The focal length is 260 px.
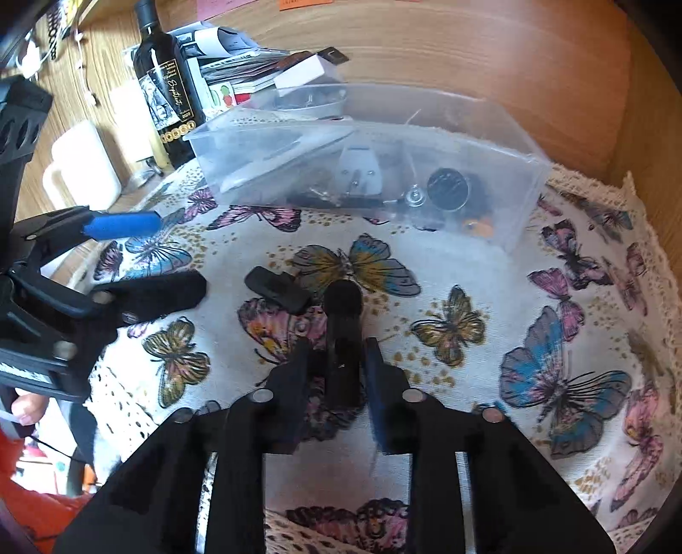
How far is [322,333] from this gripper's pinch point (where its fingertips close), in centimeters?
1.4

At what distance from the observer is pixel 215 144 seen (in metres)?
0.160

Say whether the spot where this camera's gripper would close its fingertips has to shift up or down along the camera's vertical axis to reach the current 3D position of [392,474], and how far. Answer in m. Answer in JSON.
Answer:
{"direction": "down", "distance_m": 0.044}

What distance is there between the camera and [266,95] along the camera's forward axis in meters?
0.240

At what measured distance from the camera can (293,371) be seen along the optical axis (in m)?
0.091

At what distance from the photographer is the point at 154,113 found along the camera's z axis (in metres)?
0.229

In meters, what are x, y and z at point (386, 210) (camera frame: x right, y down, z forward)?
(0.036, -0.050, 0.176)

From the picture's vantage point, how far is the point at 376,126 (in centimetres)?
12.4

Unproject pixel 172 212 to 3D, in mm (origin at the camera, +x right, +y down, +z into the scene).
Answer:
(-161, -70, 219)

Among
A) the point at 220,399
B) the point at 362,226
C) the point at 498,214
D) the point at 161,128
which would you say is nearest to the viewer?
the point at 220,399

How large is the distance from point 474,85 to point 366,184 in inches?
10.65

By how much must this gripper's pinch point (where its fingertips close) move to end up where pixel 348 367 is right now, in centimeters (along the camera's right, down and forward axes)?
(0.4, -0.2, -2.6)

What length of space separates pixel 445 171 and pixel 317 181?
8.5 cm

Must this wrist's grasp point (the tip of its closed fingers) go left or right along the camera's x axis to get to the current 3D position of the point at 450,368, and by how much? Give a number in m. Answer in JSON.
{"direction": "right", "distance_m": 0.055}

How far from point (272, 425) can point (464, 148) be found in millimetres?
154

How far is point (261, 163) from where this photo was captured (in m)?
0.168

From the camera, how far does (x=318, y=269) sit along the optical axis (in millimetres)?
158

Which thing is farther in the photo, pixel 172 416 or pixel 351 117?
pixel 351 117

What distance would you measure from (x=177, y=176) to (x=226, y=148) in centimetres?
16.7

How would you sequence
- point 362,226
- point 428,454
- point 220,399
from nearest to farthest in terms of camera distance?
point 428,454 < point 220,399 < point 362,226

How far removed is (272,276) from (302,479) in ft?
0.369

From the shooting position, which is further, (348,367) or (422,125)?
(422,125)

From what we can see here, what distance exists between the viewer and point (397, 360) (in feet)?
0.396

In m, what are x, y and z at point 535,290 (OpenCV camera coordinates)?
(0.130, 0.005, 0.134)

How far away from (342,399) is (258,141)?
0.159 m

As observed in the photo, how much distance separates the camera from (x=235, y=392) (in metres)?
0.115
